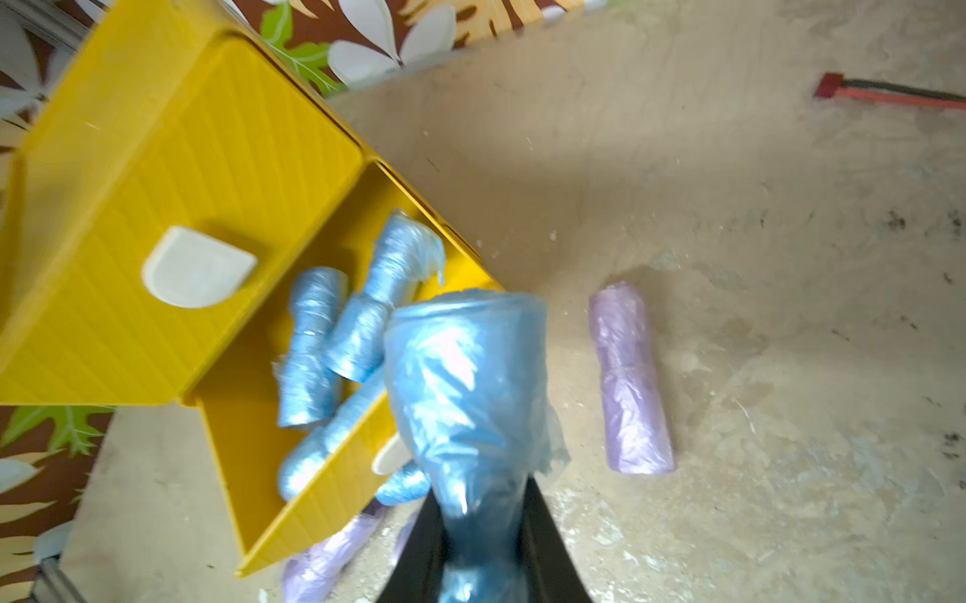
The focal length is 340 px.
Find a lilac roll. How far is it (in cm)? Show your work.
Location: (635, 423)
Edges: (601, 385), (655, 375)
Size in pixels = √((655 − 601)² + (385 − 375)²) = 55 px
True size ≈ 3.3 cm
Distance from the camera = focal length × true size ÷ size in pixels = 340 × 3.3 ÷ 55 = 20.4 cm
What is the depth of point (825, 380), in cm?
19.6
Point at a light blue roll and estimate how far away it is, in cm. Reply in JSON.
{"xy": [310, 386], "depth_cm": 21.5}
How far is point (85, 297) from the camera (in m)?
0.14
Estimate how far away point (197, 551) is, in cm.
38.4
